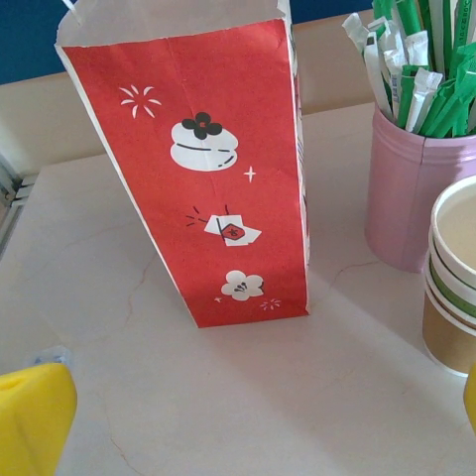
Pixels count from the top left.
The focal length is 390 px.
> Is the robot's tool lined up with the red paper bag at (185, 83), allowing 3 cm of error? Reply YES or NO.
NO
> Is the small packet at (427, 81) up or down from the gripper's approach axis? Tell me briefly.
Shift up.
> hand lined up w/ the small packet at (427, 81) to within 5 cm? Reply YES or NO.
NO
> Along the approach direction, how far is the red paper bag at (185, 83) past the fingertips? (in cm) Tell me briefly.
Close to 13.9 cm.
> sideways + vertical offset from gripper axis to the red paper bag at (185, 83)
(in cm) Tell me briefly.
It's 4.1 cm left and 5.7 cm up.
